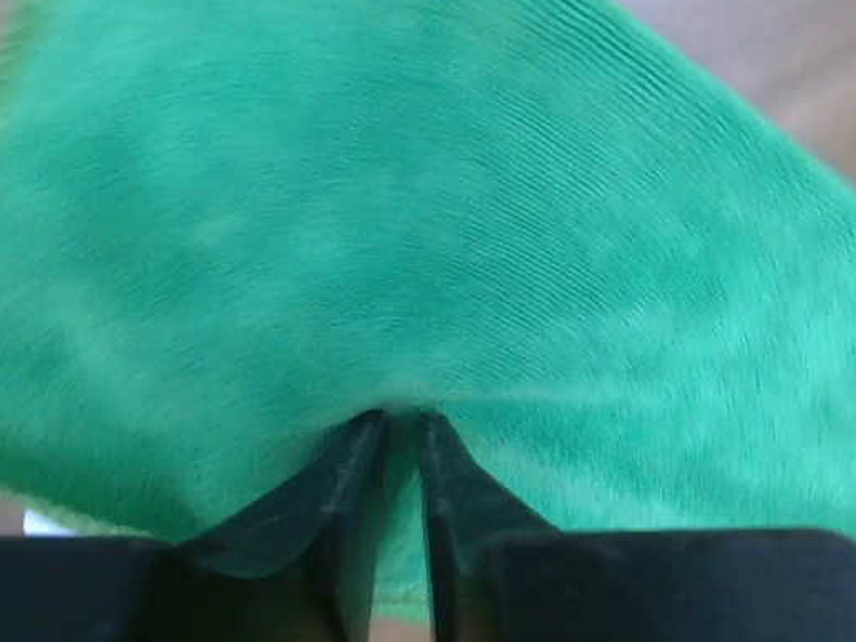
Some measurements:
The along-axis distance from the fingertips to the green towel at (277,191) works out to 21 millimeters.
The side offset from the fingertips to the green towel works out to 22 millimeters left.
